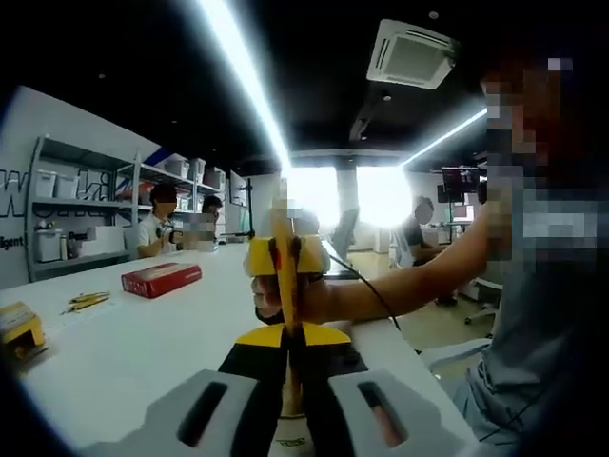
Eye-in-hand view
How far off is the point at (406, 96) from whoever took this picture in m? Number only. 2.31
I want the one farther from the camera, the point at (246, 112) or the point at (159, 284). point at (246, 112)
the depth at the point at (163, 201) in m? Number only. 1.26
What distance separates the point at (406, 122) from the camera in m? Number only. 3.15
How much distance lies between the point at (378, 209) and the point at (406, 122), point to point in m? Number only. 2.34
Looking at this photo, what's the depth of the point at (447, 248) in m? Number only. 0.35
